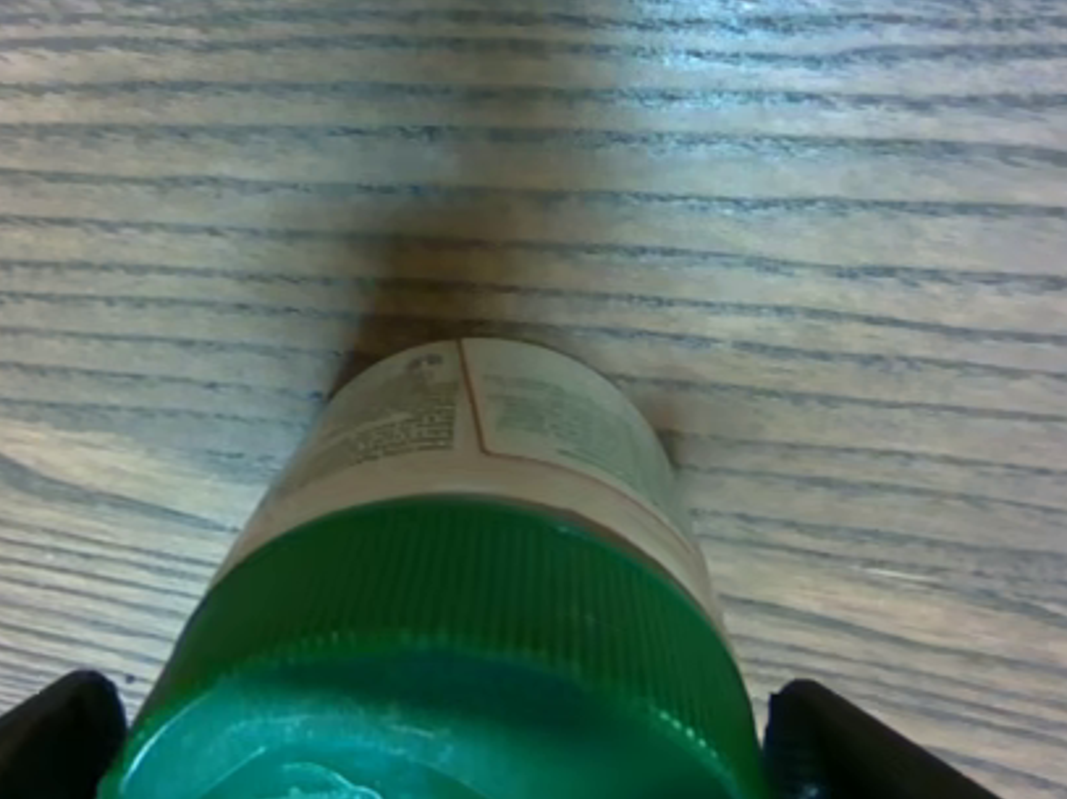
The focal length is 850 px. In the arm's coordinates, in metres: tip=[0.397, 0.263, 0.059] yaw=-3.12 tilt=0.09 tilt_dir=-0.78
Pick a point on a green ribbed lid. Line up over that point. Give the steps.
Green ribbed lid: at (449, 726)
Going straight down, the gripper lands at: (475, 476)
Gap right in the picture ≈ 0.001 m
Gap up in the picture ≈ 0.019 m (as if seen from straight overhead; perspective puts the point's pixel below the landing spot)
Picture right, in the arm's axes = (cos(yaw), sin(yaw)) = (cos(-3.12), sin(-3.12)) = (-1.000, -0.022)
Picture up, in the arm's axes = (-sin(yaw), cos(yaw)) = (0.022, -1.000)
Move = gap right × picture right + gap up × picture up = 0.001 × (-1.000, -0.022) + 0.019 × (0.022, -1.000) = (-0.001, -0.019) m
Target = tip + move = (0.397, 0.263) + (-0.001, -0.019) = (0.396, 0.244) m
Length of the move = √((-0.001)² + (-0.019)²) = 0.019 m
Lined up to begin with (within 0.02 m)? 0.019 < 0.02, so yes
